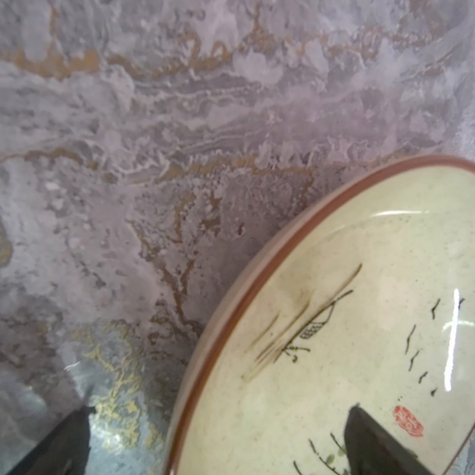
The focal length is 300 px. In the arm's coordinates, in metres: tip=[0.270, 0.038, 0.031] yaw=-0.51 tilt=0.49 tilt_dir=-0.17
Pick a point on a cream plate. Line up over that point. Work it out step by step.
Cream plate: pixel (367, 313)
Spot straight below the gripper: (206, 403)
Gap right in the image ≈ 0.081 m
Gap up in the image ≈ 0.012 m
Image right, in the arm's axes = (cos(yaw), sin(yaw)) = (cos(-0.51), sin(-0.51)) = (0.873, -0.488)
Image up, in the arm's axes = (-sin(yaw), cos(yaw)) = (0.488, 0.873)
Move = gap right · image right + gap up · image up = 0.081 · (0.873, -0.488) + 0.012 · (0.488, 0.873) = (0.077, -0.029) m
Goal = tip + move = (0.270, 0.038) + (0.077, -0.029) = (0.347, 0.009) m
Length of the move = √(0.077² + (-0.029)²) = 0.082 m
Lined up to begin with (within 0.02 m)? 0.082 ≥ 0.02, so no
